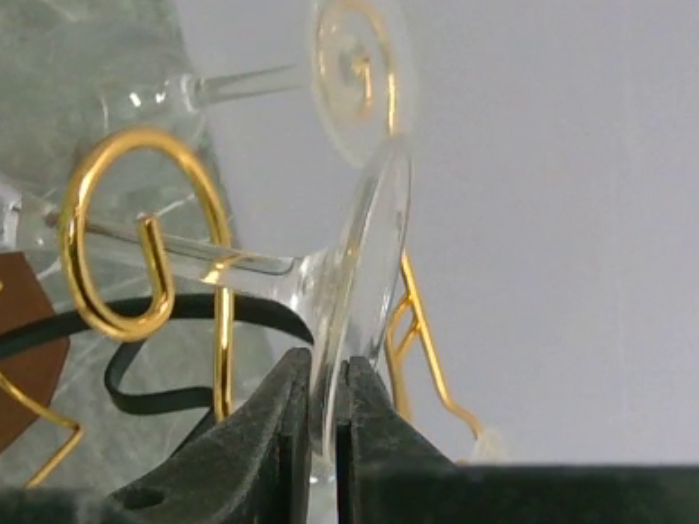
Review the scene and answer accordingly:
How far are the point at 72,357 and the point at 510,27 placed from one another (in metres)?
0.335

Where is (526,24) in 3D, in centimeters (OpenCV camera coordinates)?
(10.3, -13.8, 41.3)

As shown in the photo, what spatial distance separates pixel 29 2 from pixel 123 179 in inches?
4.66

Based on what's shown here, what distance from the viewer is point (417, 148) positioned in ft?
1.573

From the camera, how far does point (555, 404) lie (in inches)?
20.00

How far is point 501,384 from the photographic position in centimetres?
52.4

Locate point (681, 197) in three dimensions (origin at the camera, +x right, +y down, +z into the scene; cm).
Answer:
(19.4, -3.8, 41.0)

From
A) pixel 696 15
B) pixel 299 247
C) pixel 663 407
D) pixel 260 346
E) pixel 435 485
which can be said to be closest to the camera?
pixel 435 485

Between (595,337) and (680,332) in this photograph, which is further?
(595,337)

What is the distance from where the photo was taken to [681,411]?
18.19 inches

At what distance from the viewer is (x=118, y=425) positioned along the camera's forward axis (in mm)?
477

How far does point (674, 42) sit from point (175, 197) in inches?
13.49

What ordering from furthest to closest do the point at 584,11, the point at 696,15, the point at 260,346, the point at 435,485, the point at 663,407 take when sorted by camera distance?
1. the point at 260,346
2. the point at 663,407
3. the point at 584,11
4. the point at 696,15
5. the point at 435,485

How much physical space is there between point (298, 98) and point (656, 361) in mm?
302

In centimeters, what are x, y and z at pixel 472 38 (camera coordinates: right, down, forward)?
(7.5, -13.5, 43.2)

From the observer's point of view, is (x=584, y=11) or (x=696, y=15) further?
(x=584, y=11)

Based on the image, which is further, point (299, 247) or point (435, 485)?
point (299, 247)

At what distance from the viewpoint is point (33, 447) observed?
16.55 inches

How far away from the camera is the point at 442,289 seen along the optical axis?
515 mm

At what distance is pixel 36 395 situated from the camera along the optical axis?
411mm

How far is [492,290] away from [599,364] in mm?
87

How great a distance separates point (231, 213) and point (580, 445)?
1.066 feet

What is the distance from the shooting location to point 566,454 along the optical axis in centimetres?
52.0
